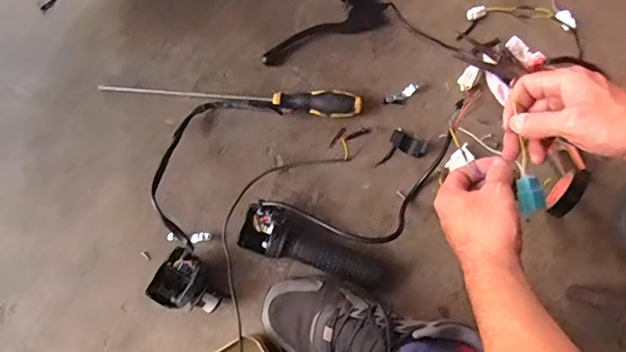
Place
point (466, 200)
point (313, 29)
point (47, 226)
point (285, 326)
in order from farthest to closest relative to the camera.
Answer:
point (313, 29) > point (47, 226) > point (285, 326) > point (466, 200)

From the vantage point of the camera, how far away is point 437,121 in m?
0.614

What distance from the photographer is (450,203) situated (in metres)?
0.426

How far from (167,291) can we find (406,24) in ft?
1.524

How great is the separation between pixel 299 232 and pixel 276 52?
0.834 feet

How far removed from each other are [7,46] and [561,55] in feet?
2.536

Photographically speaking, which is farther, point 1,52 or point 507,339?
point 1,52

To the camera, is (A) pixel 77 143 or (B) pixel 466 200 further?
(A) pixel 77 143

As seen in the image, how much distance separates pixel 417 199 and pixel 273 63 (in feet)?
0.860

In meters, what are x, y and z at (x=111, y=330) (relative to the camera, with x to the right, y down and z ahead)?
(-0.234, 0.179, 0.552)

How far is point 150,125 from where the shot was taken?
2.036 feet

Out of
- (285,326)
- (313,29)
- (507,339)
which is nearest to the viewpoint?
(507,339)

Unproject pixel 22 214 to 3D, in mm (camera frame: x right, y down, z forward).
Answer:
(-358, 48, 588)

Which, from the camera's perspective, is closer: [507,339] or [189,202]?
[507,339]

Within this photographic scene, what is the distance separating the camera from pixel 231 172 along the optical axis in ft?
2.007

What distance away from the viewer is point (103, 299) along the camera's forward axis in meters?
0.561

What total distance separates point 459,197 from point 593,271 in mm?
263

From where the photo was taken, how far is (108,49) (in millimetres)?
655

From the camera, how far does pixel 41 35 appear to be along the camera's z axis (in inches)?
26.37

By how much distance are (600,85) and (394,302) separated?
0.307 metres

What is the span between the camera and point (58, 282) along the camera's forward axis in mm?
569

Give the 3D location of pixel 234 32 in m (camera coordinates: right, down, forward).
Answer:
(-0.107, -0.198, 0.655)

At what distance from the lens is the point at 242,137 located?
61.9cm
